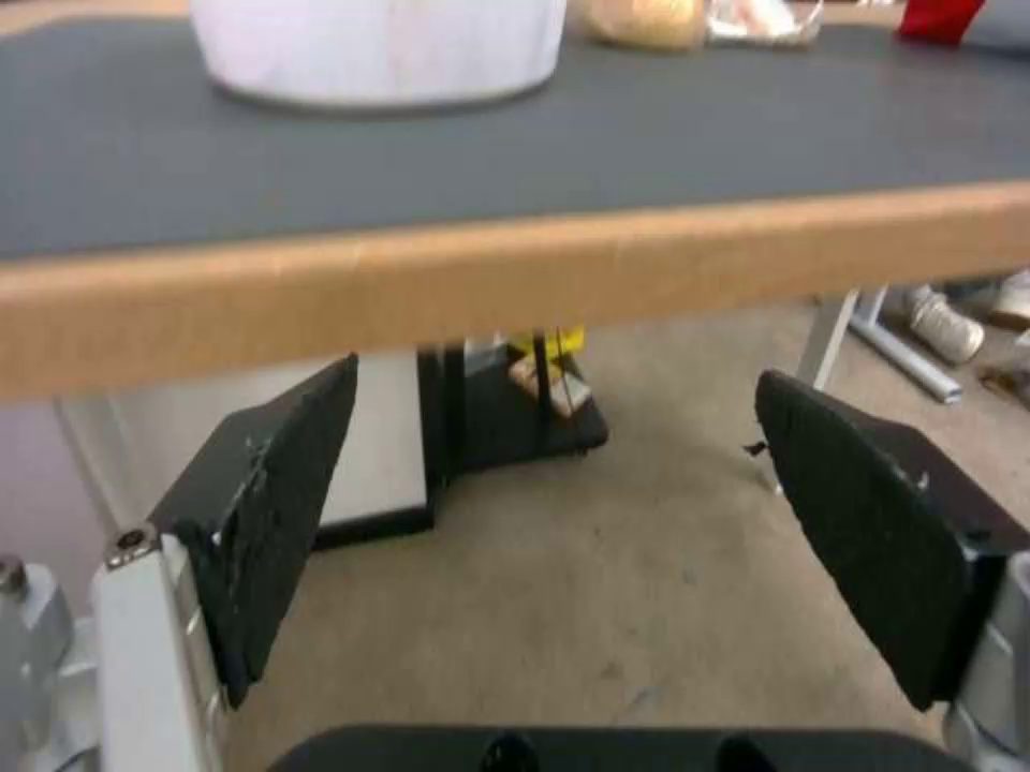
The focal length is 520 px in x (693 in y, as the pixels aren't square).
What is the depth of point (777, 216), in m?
0.167
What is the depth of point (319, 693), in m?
0.860
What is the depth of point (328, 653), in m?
0.905
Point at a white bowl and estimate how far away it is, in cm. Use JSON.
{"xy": [309, 52], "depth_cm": 20.7}
